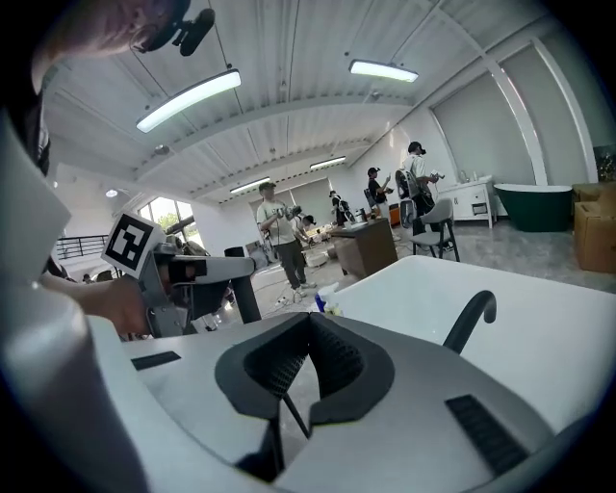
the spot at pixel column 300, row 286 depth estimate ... 2.25 m
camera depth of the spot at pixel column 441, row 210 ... 1.26 m
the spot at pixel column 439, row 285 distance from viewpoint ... 0.64 m
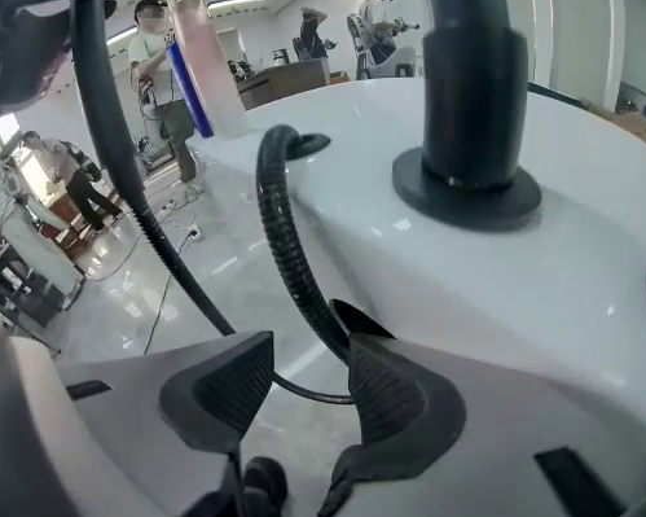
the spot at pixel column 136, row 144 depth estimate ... 2.76 m
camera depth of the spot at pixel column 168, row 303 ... 0.81 m
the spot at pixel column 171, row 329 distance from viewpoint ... 0.71 m
